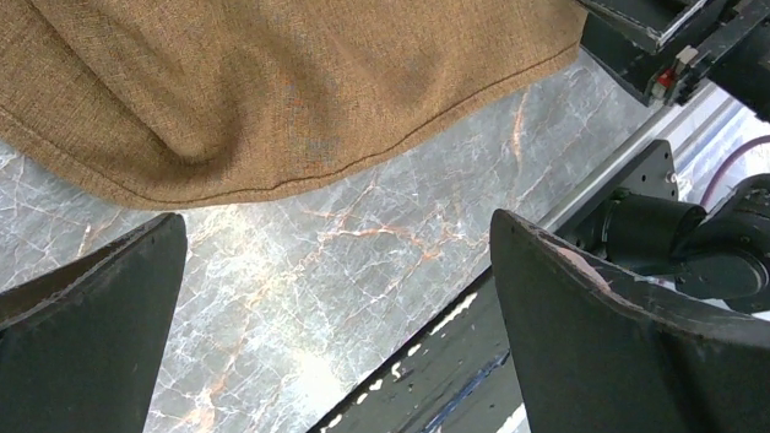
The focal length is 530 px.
Along the line the hand is pointing, how far ahead of the fingertips does the cloth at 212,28 lie in centimeters? Roughly is fine. Say it as you would aloud.
eleven centimetres
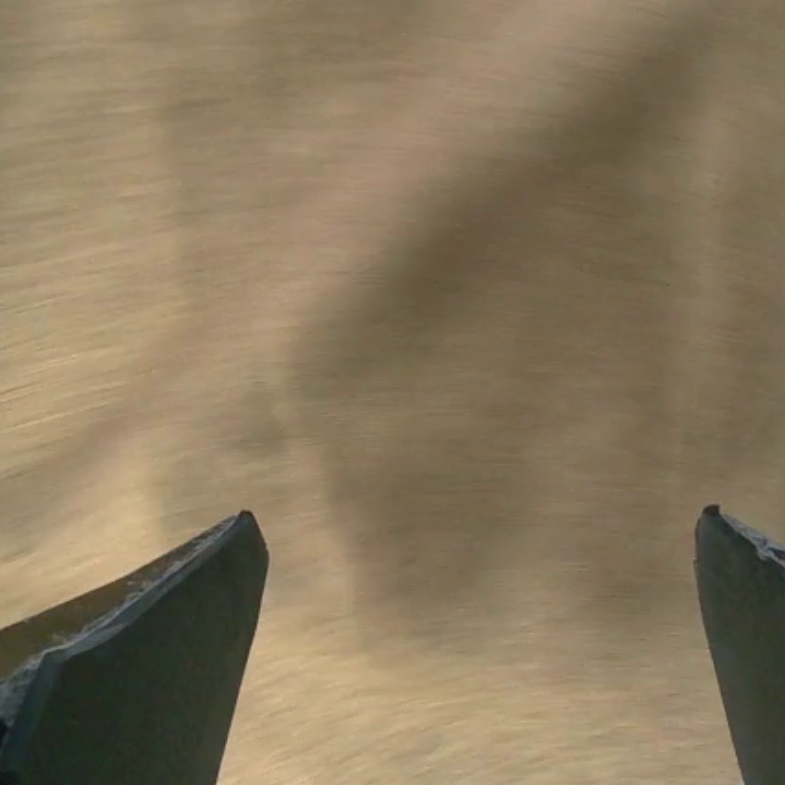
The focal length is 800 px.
Along the line the hand is pointing, how far ahead of the fingertips does the cloth at 470,283 lie in centimeters? Roughly is fine. Say it as you would aloud.
six centimetres
